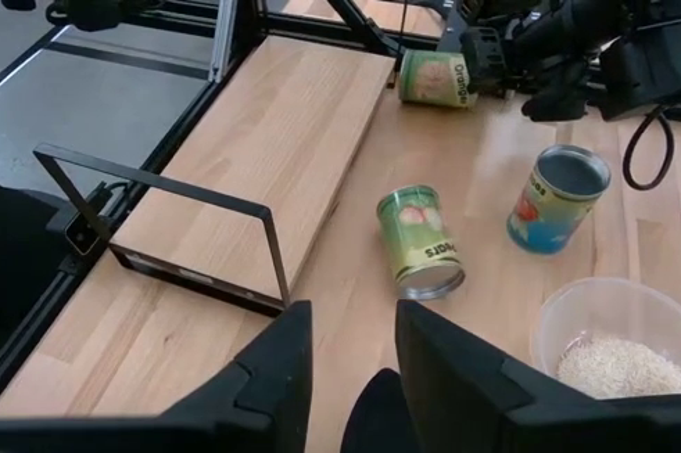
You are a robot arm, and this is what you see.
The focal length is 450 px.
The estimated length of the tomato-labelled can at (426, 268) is 0.118 metres.
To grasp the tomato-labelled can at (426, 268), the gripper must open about 0.059 metres.
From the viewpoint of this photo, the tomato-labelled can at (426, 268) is 0.411 metres away.
